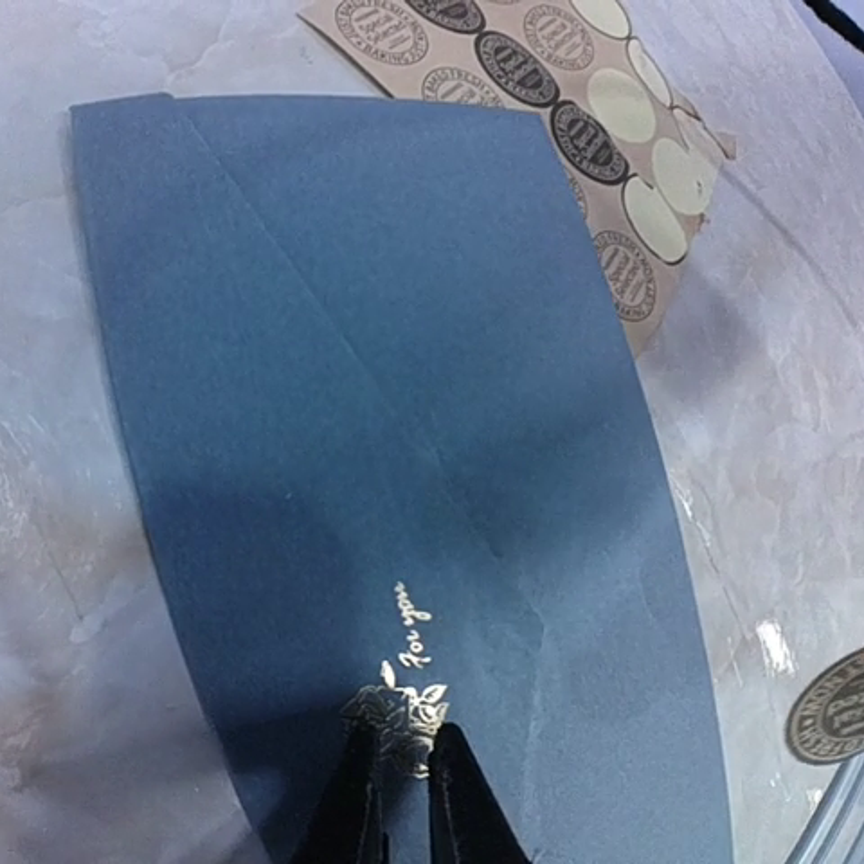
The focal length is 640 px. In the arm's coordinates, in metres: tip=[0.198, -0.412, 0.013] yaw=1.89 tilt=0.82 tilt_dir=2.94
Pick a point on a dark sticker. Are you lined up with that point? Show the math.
Dark sticker: at (513, 67)
Where the gripper would land if it went straight down: (391, 741)
Error right in the picture ≈ 0.039 m
Error up in the picture ≈ 0.156 m
Picture right, in the arm's axes = (cos(yaw), sin(yaw)) = (cos(1.89), sin(1.89)) = (-0.314, 0.949)
Picture up, in the arm's axes = (-sin(yaw), cos(yaw)) = (-0.949, -0.314)
Move = error right × picture right + error up × picture up = 0.039 × (-0.314, 0.949) + 0.156 × (-0.949, -0.314) = (-0.160, -0.012) m
New position = tip + move = (0.198, -0.412) + (-0.160, -0.012) = (0.038, -0.424) m
Distance to move = √((-0.160)² + (-0.012)²) = 0.160 m
Lined up (within 0.02 m)? 0.160 ≥ 0.02, so no
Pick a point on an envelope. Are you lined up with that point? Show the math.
Envelope: at (386, 427)
Where the gripper would land if it went straight down: (391, 741)
Error right in the picture ≈ 0.000 m
Error up in the picture ≈ 0.054 m
Picture right, in the arm's axes = (cos(yaw), sin(yaw)) = (cos(1.89), sin(1.89)) = (-0.314, 0.949)
Picture up, in the arm's axes = (-sin(yaw), cos(yaw)) = (-0.949, -0.314)
Move = error right × picture right + error up × picture up = 0.000 × (-0.314, 0.949) + 0.054 × (-0.949, -0.314) = (-0.051, -0.017) m
New position = tip + move = (0.198, -0.412) + (-0.051, -0.017) = (0.147, -0.429) m
Distance to move = √((-0.051)² + (-0.017)²) = 0.054 m
Lined up (within 0.02 m)? 0.054 ≥ 0.02, so no
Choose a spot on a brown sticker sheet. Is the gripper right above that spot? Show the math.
Brown sticker sheet: at (641, 157)
Where the gripper would land if it went straight down: (391, 741)
Error right in the picture ≈ 0.084 m
Error up in the picture ≈ 0.143 m
Picture right, in the arm's axes = (cos(yaw), sin(yaw)) = (cos(1.89), sin(1.89)) = (-0.314, 0.949)
Picture up, in the arm's axes = (-sin(yaw), cos(yaw)) = (-0.949, -0.314)
Move = error right × picture right + error up × picture up = 0.084 × (-0.314, 0.949) + 0.143 × (-0.949, -0.314) = (-0.162, 0.035) m
New position = tip + move = (0.198, -0.412) + (-0.162, 0.035) = (0.036, -0.377) m
Distance to move = √((-0.162)² + 0.035²) = 0.166 m
Lined up (within 0.02 m)? 0.166 ≥ 0.02, so no
